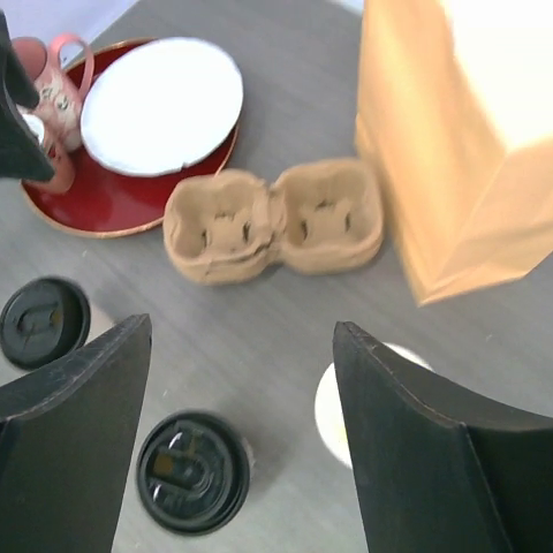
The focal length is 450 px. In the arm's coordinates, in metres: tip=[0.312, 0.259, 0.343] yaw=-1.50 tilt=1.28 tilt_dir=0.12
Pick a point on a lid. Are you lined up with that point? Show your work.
Lid: at (45, 317)
Where the gripper would land if lowered vertically: (295, 422)
Error right in the picture ≈ -0.210 m
Error up in the picture ≈ 0.077 m
Picture right, in the arm's axes = (cos(yaw), sin(yaw)) = (cos(-1.50), sin(-1.50)) = (0.071, -0.997)
Picture up, in the arm's axes = (-sin(yaw), cos(yaw)) = (0.997, 0.071)
Move = error right · picture right + error up · picture up = -0.210 · (0.071, -0.997) + 0.077 · (0.997, 0.071) = (0.062, 0.215) m
New position = tip + move = (0.312, 0.259) + (0.062, 0.215) = (0.374, 0.474) m
Length of the move = √(0.062² + 0.215²) = 0.224 m
Lined up (within 0.02 m)? 0.224 ≥ 0.02, so no
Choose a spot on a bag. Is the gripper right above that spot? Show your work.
Bag: at (485, 115)
Where the gripper would land if lowered vertically: (295, 422)
Error right in the picture ≈ 0.115 m
Error up in the picture ≈ 0.120 m
Picture right, in the arm's axes = (cos(yaw), sin(yaw)) = (cos(-1.50), sin(-1.50)) = (0.071, -0.997)
Picture up, in the arm's axes = (-sin(yaw), cos(yaw)) = (0.997, 0.071)
Move = error right · picture right + error up · picture up = 0.115 · (0.071, -0.997) + 0.120 · (0.997, 0.071) = (0.128, -0.106) m
New position = tip + move = (0.312, 0.259) + (0.128, -0.106) = (0.440, 0.153) m
Length of the move = √(0.128² + (-0.106)²) = 0.166 m
Lined up (within 0.02 m)? 0.166 ≥ 0.02, so no
